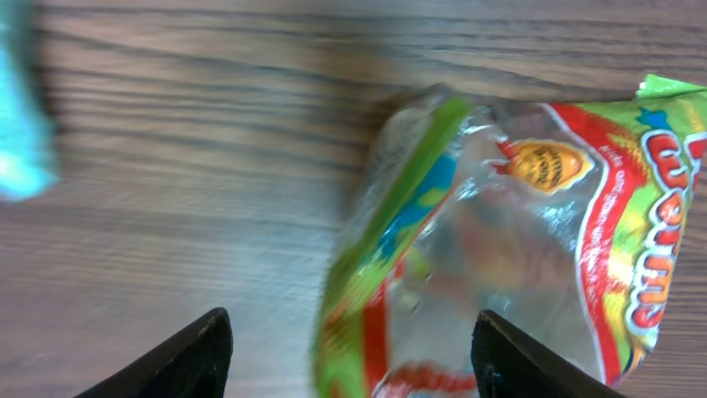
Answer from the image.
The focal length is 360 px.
<question>The point at (74, 379): how much farther than the candy bag at pixel (519, 210)?
1. 3.7 centimeters
2. 1.8 centimeters
3. 15.7 centimeters
4. 7.6 centimeters</question>
<answer>4</answer>
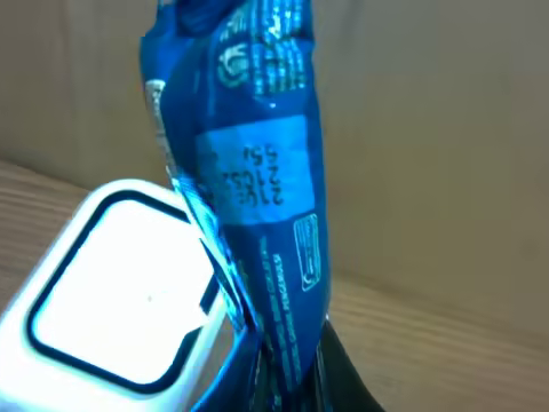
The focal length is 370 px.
<question>The point at (370, 343): how much farther than the scanner at pixel (121, 309)?
1. 6.1 centimeters
2. 10.2 centimeters
3. 17.3 centimeters
4. 29.1 centimeters</question>
<answer>2</answer>
